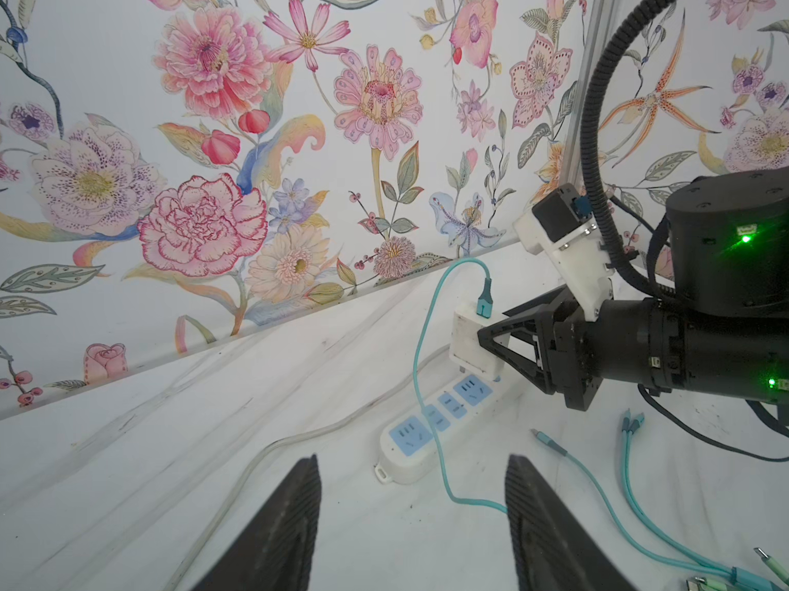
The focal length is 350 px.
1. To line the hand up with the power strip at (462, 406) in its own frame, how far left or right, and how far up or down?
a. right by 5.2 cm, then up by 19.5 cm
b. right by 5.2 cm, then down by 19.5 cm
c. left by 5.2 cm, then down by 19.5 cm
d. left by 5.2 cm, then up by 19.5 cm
b
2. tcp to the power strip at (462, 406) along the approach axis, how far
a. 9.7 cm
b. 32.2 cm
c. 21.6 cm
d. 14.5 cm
c
